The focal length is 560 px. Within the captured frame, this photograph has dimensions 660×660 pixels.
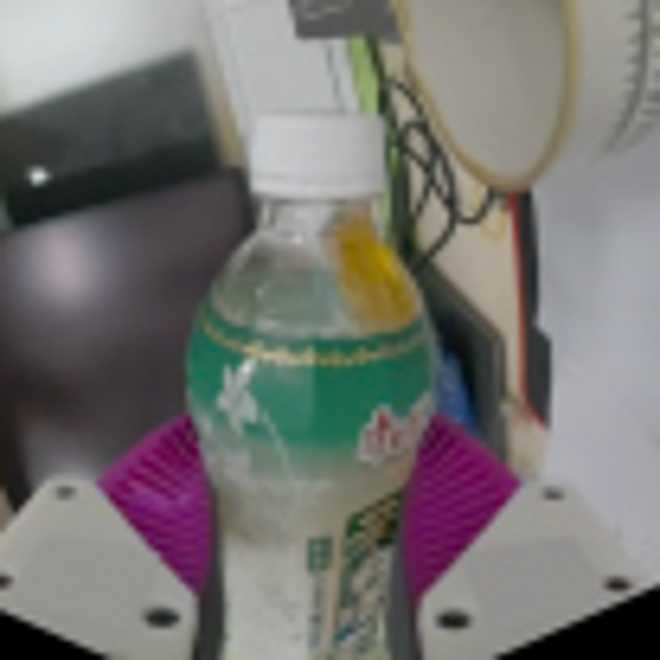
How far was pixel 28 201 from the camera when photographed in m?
0.48

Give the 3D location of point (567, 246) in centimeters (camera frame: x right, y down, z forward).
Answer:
(11.8, -3.6, 26.1)

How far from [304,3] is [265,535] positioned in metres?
0.37

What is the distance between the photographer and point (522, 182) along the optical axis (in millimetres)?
115

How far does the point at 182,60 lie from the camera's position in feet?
1.48

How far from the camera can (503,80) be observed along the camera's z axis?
0.462 ft

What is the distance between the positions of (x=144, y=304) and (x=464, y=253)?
0.884ft

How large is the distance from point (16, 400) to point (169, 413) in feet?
0.48

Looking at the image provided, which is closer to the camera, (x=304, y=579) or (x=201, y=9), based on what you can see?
(x=304, y=579)

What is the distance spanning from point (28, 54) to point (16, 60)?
0.048 feet

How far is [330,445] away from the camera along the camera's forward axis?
10.7 centimetres

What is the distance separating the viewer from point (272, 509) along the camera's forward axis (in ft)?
0.38

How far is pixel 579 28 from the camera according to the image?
0.07m

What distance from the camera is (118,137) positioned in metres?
0.47

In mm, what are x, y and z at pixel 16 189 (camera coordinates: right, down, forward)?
(-306, -121, 473)

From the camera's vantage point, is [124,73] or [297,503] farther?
[124,73]

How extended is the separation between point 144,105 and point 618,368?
441 millimetres

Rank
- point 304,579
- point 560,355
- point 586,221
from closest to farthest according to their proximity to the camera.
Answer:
point 304,579
point 586,221
point 560,355

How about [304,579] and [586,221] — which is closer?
[304,579]

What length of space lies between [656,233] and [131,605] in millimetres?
207

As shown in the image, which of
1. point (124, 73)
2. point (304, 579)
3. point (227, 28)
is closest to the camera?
point (304, 579)

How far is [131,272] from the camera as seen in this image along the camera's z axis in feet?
1.48

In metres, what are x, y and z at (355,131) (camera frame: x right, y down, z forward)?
(0.005, -0.038, 0.102)
